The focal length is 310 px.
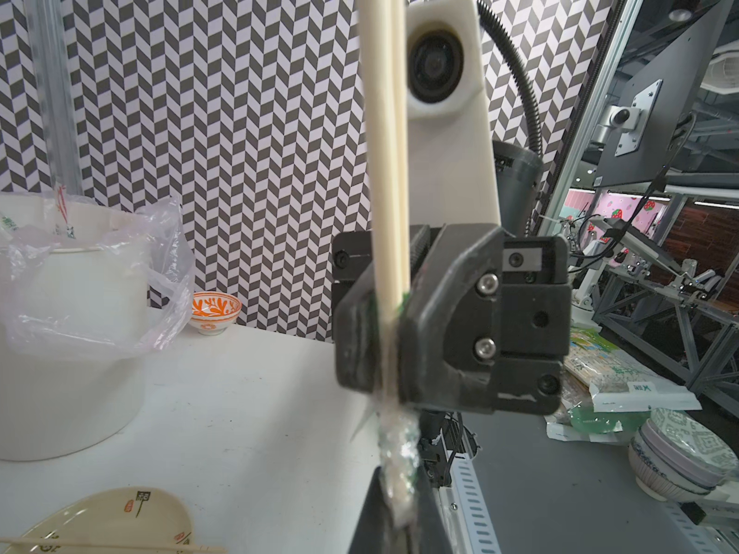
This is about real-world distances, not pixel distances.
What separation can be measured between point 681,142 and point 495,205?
56.1cm

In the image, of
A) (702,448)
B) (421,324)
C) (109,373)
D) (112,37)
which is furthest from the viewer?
(112,37)

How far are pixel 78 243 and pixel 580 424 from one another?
0.756 meters

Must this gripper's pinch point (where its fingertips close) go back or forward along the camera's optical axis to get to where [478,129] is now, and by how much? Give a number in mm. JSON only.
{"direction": "forward", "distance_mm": 20}

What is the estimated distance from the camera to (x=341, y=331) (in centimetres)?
6.6

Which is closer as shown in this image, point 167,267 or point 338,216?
point 167,267

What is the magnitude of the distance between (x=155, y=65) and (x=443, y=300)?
758 millimetres

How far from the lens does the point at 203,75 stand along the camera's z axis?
61.1 centimetres

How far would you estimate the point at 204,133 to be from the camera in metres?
0.641

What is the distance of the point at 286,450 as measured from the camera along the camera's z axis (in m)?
0.434

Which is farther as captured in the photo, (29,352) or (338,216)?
(338,216)

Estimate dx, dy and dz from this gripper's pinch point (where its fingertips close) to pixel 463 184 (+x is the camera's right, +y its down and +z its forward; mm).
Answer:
(31, -88, 25)

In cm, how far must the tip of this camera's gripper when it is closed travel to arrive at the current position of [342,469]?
39.1

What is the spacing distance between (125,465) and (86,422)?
0.065m

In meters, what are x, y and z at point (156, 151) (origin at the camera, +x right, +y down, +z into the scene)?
(-0.420, -0.230, 0.651)

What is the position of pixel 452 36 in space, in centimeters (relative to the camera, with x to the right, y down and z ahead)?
(2.8, -7.4, 10.7)

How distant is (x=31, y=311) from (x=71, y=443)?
18.4 cm

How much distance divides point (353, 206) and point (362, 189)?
0.039 m

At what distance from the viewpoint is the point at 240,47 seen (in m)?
0.598

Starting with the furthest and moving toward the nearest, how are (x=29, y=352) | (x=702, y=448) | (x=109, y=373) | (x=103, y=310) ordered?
(x=702, y=448)
(x=109, y=373)
(x=103, y=310)
(x=29, y=352)

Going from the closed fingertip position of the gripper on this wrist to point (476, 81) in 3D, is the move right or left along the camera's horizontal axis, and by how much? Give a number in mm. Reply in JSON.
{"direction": "right", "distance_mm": 32}

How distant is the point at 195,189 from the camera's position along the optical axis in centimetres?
67.4

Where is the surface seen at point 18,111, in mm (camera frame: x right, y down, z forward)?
(-588, -258, 571)

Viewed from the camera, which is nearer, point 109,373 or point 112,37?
point 109,373

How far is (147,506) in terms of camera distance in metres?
0.328

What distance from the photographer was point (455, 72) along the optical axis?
109 millimetres

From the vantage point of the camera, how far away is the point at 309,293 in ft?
2.435
